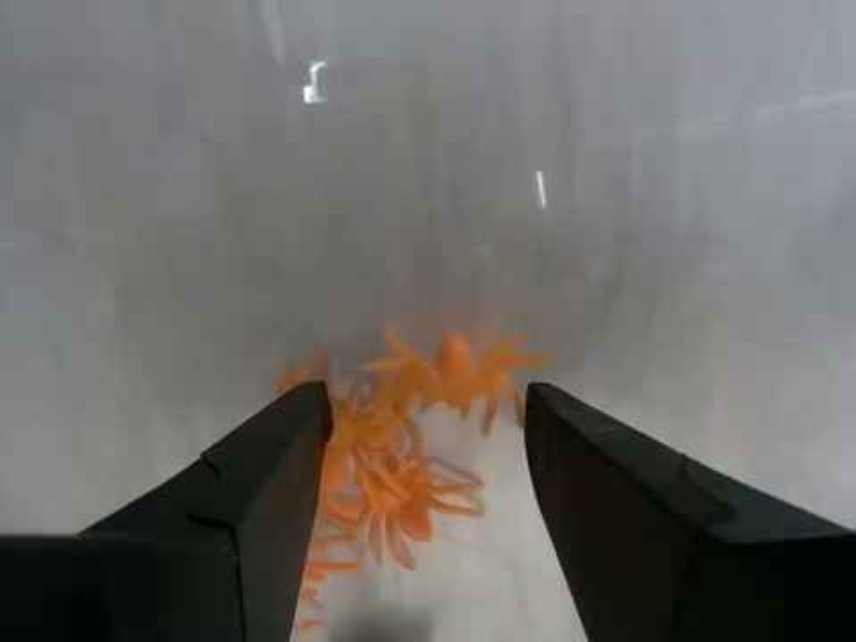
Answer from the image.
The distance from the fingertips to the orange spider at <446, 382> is 0.007 meters.
